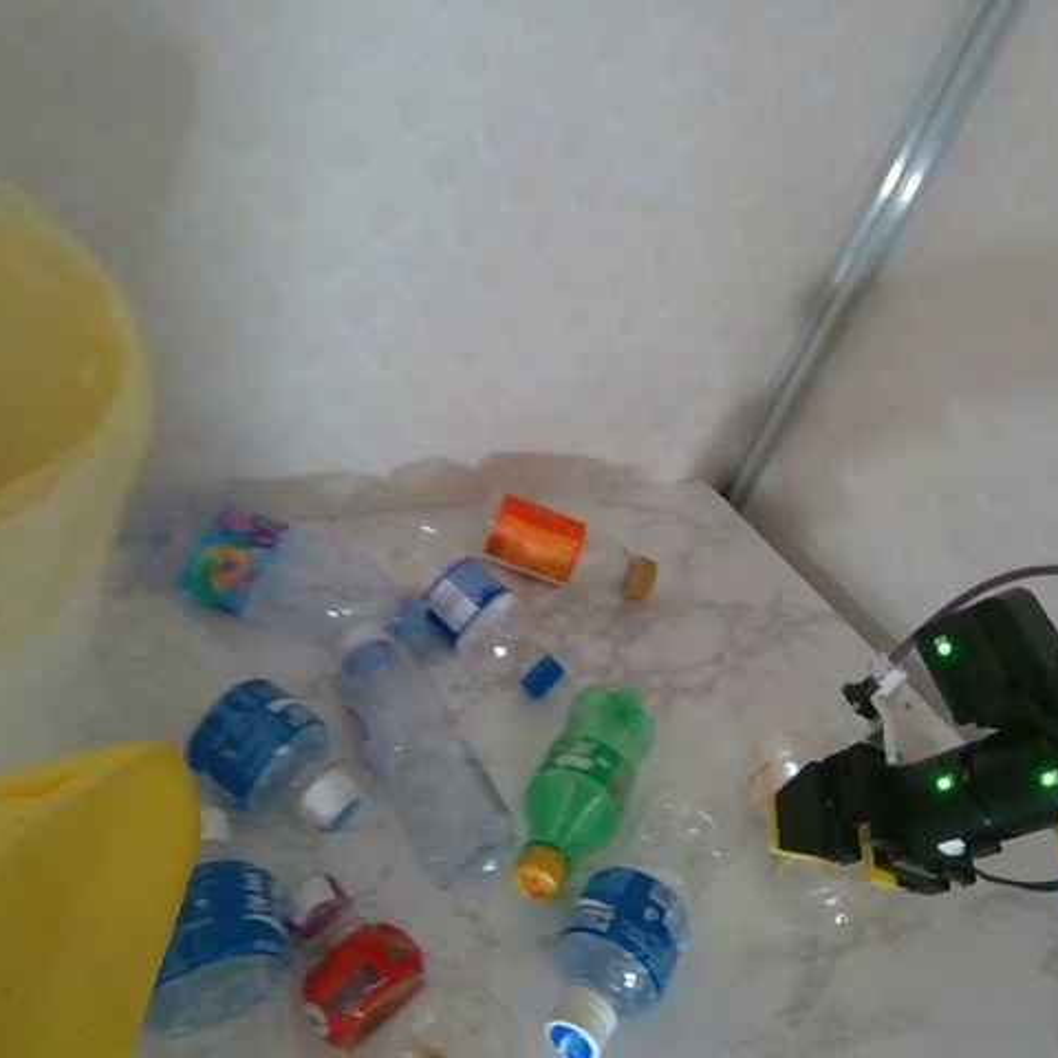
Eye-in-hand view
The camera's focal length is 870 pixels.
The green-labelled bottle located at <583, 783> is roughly 5.6 centimeters across.
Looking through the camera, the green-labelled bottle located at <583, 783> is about 51.7 centimeters away.
